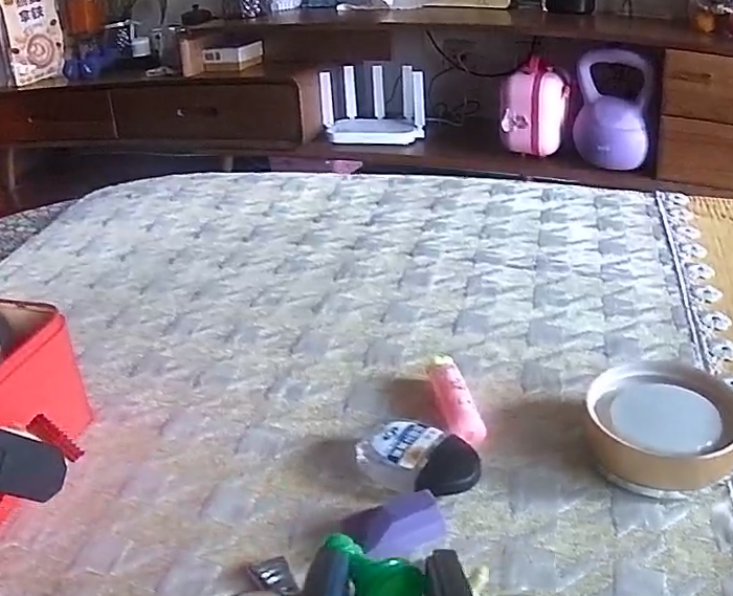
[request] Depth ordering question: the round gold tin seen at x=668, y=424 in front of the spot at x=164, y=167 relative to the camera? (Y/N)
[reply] Y
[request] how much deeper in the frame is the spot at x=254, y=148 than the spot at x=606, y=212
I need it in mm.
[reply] 1342 mm
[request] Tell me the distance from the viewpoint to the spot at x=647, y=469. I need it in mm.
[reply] 302 mm
